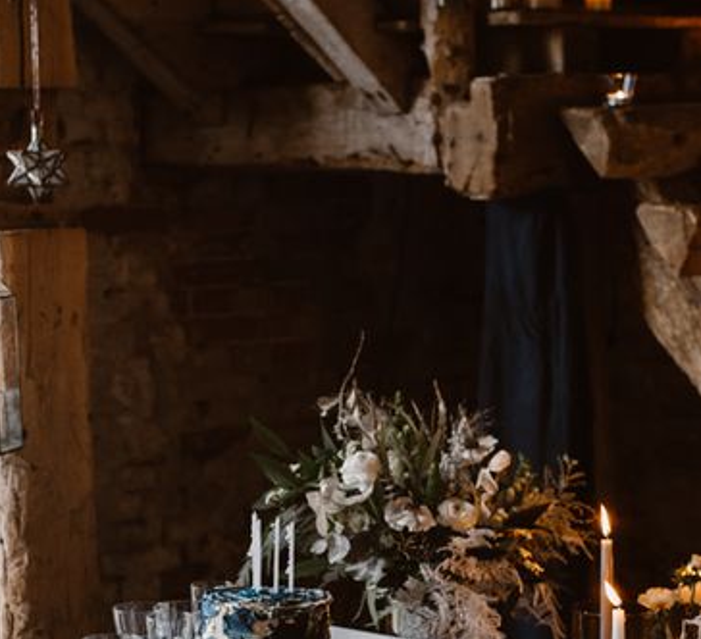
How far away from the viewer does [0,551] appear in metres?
3.96

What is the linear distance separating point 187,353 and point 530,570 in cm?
251

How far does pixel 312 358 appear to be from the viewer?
5.53 m

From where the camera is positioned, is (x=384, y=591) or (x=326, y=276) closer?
(x=384, y=591)

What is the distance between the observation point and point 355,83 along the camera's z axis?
4442 millimetres

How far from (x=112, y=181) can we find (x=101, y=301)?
0.32 meters

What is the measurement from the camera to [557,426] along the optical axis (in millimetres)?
4301

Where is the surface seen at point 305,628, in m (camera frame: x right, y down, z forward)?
(-0.06, 0.42, 2.57)

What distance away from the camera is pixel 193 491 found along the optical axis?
5301mm

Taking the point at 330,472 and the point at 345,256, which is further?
the point at 345,256

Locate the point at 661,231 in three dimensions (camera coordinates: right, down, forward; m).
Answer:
(0.68, -0.19, 4.12)

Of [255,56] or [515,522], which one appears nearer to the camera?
[515,522]

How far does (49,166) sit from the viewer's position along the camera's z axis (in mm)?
3423

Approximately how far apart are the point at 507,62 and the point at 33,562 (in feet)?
5.19

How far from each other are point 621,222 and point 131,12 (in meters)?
1.35

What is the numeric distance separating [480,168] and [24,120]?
1010 millimetres

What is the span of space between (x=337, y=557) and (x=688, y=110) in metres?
1.76

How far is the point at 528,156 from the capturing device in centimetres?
419

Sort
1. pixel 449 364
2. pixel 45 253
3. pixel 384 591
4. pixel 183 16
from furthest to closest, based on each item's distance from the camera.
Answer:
1. pixel 449 364
2. pixel 183 16
3. pixel 45 253
4. pixel 384 591

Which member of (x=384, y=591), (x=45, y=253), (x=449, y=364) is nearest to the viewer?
(x=384, y=591)

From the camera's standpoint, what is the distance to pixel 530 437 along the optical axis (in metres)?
4.31

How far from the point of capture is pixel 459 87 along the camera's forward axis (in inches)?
168

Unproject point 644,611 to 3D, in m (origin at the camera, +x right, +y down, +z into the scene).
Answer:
(0.45, 0.44, 2.86)
